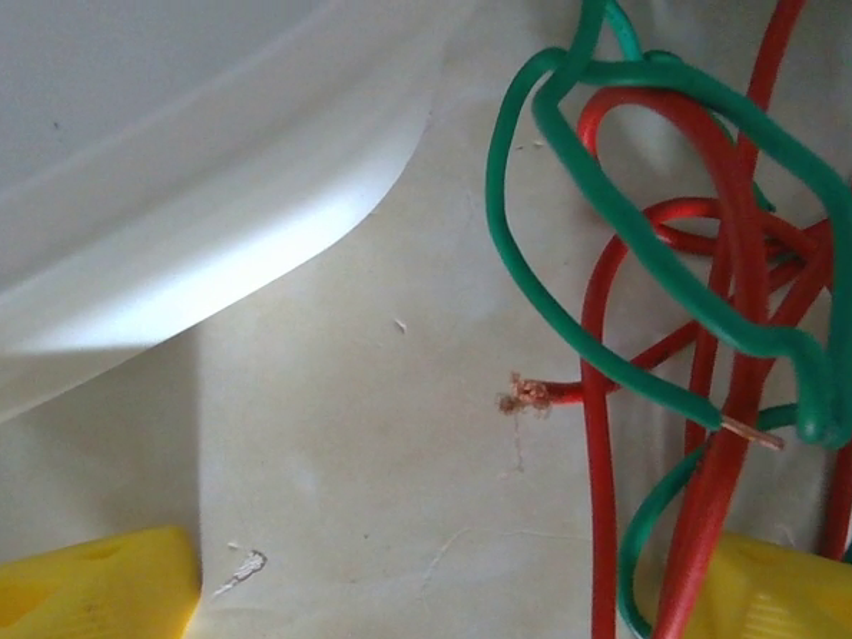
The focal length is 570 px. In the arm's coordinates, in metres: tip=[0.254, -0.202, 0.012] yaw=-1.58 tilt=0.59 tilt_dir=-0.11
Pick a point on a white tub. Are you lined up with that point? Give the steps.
White tub: pixel (176, 149)
Spot straight below the gripper: (427, 552)
Offset right in the image ≈ -0.046 m
Offset up in the image ≈ 0.070 m
Image right, in the arm's axes = (cos(yaw), sin(yaw)) = (cos(-1.58), sin(-1.58)) = (-0.009, -1.000)
Image up, in the arm's axes = (-sin(yaw), cos(yaw)) = (1.000, -0.009)
Move = offset right × image right + offset up × image up = -0.046 × (-0.009, -1.000) + 0.070 × (1.000, -0.009) = (0.070, 0.045) m
Goal = tip + move = (0.254, -0.202) + (0.070, 0.045) = (0.324, -0.157) m
Distance to move = √(0.070² + 0.045²) = 0.083 m
Lined up (within 0.02 m)? 0.083 ≥ 0.02, so no
